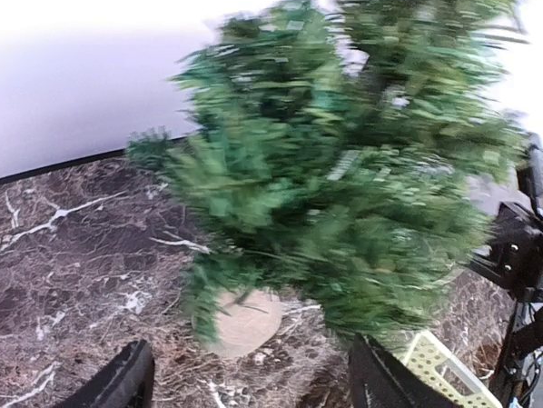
For the fingers to point right at the blurred tree near 344,172, the wrist-cam view says move up.
The off-center distance of the stump near 245,322 from the gripper centerline is 2 millimetres to the left.
The lateral offset of the blurred tree near 344,172 from the gripper fingertips is 41 millimetres to the right.
The approach-axis offset between the TCP and the blurred tree near 344,172 is 60 millimetres.
